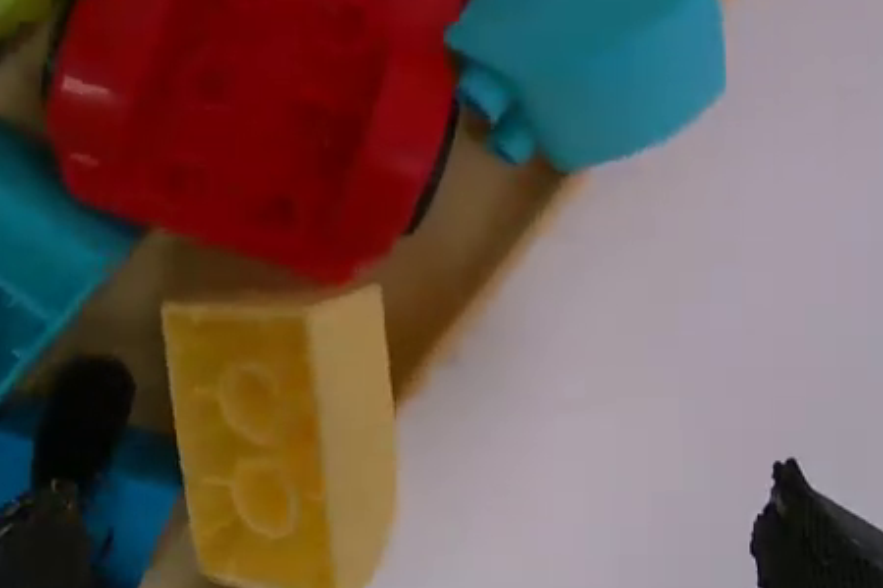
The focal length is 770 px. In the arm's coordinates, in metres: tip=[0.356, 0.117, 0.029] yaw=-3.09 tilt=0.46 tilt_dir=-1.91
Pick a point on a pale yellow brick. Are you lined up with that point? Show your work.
Pale yellow brick: pixel (285, 445)
Spot straight below the gripper: (385, 459)
Gap right in the picture ≈ -0.016 m
Gap up in the picture ≈ 0.004 m
Picture right, in the arm's axes = (cos(yaw), sin(yaw)) = (cos(-3.09), sin(-3.09)) = (-0.999, -0.052)
Picture up, in the arm's axes = (-sin(yaw), cos(yaw)) = (0.052, -0.999)
Move = gap right × picture right + gap up × picture up = -0.016 × (-0.999, -0.052) + 0.004 × (0.052, -0.999) = (0.016, -0.003) m
New position = tip + move = (0.356, 0.117) + (0.016, -0.003) = (0.372, 0.114) m
Distance to move = √(0.016² + (-0.003)²) = 0.016 m
Lined up (within 0.02 m)? 0.016 < 0.02, so yes
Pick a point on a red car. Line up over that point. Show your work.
Red car: pixel (289, 28)
Spot straight below the gripper: (385, 459)
Gap right in the picture ≈ -0.015 m
Gap up in the picture ≈ 0.067 m
Picture right, in the arm's axes = (cos(yaw), sin(yaw)) = (cos(-3.09), sin(-3.09)) = (-0.999, -0.052)
Picture up, in the arm's axes = (-sin(yaw), cos(yaw)) = (0.052, -0.999)
Move = gap right × picture right + gap up × picture up = -0.015 × (-0.999, -0.052) + 0.067 × (0.052, -0.999) = (0.018, -0.066) m
New position = tip + move = (0.356, 0.117) + (0.018, -0.066) = (0.374, 0.051) m
Distance to move = √(0.018² + (-0.066)²) = 0.068 m
Lined up to begin with (within 0.02 m)? 0.068 ≥ 0.02, so no
